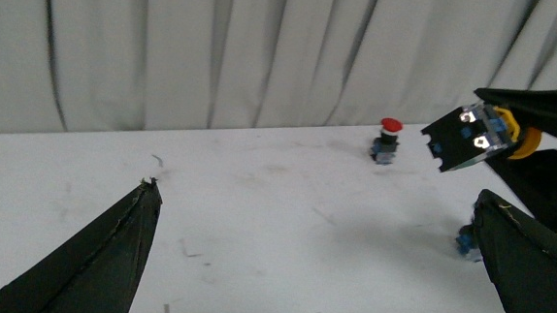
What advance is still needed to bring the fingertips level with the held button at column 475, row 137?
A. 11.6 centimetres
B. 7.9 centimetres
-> A.
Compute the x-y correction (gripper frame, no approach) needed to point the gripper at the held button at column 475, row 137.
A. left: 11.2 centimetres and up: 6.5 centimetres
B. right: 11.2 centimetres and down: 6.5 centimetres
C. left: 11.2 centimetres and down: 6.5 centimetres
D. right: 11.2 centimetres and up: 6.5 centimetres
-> B.
